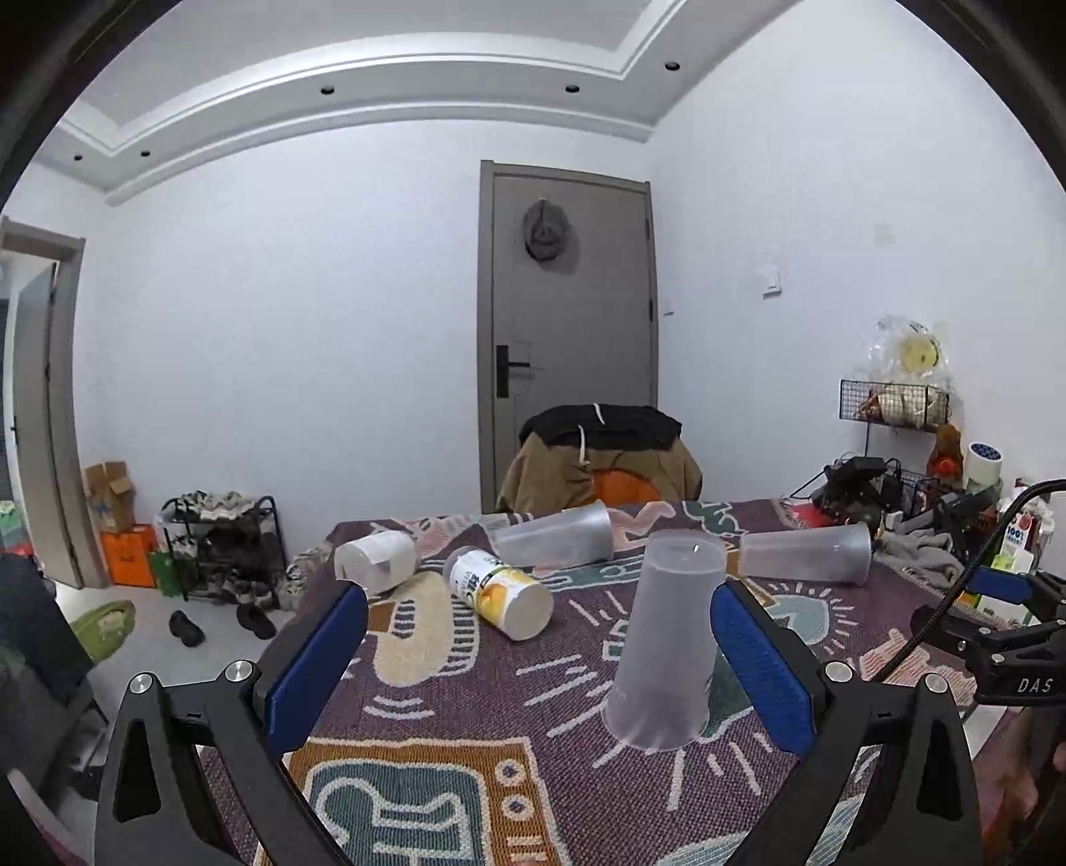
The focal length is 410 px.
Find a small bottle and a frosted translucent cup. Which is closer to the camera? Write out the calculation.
Small bottle: at (516, 603), depth ≈ 36.9 cm
Frosted translucent cup: at (575, 536), depth ≈ 53.2 cm
Depths: 36.9 < 53.2
Closer to the camera: small bottle
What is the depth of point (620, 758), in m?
0.231
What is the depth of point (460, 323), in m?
1.734
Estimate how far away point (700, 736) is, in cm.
24.1
